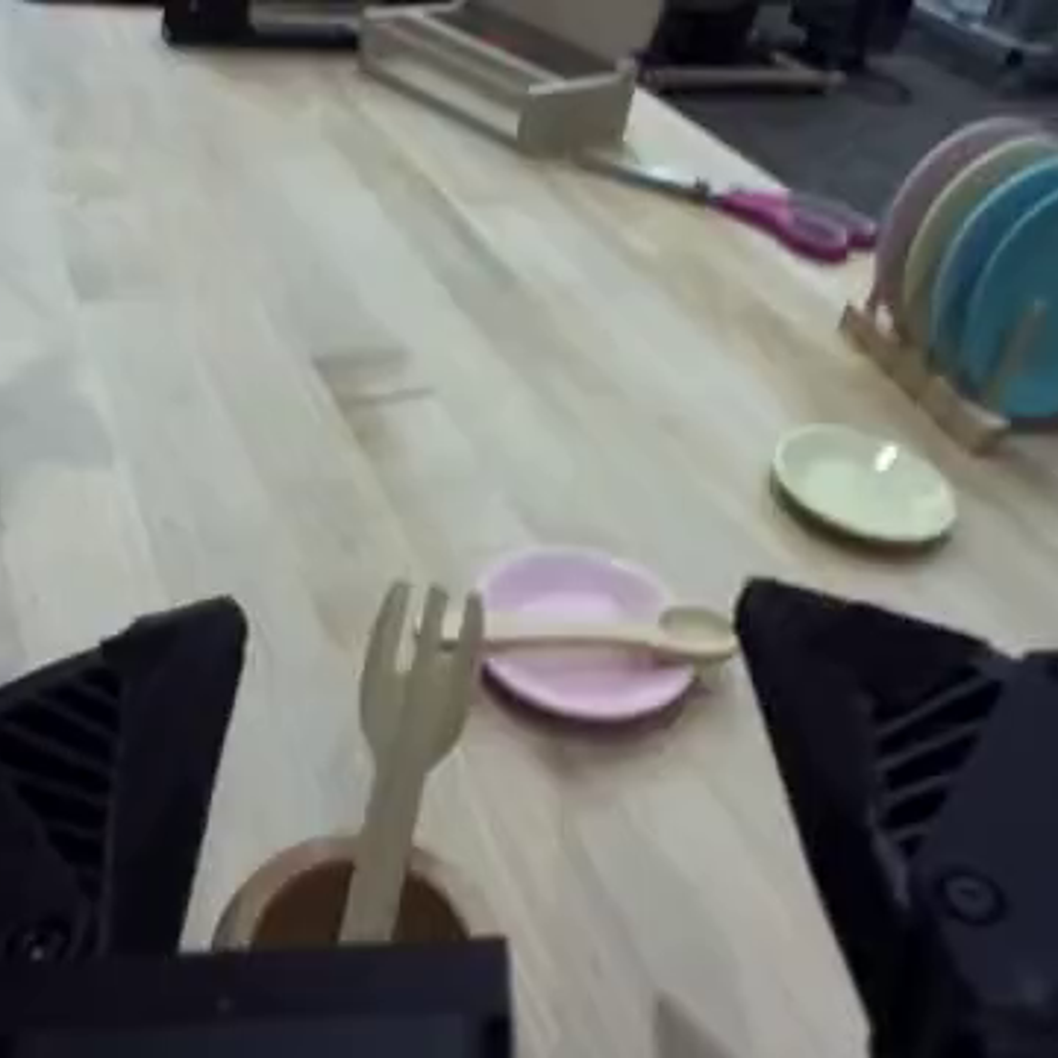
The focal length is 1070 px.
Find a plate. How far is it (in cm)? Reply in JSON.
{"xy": [859, 480], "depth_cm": 47.4}
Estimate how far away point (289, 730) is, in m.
0.322
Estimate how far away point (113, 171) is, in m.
0.617
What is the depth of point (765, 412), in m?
0.517
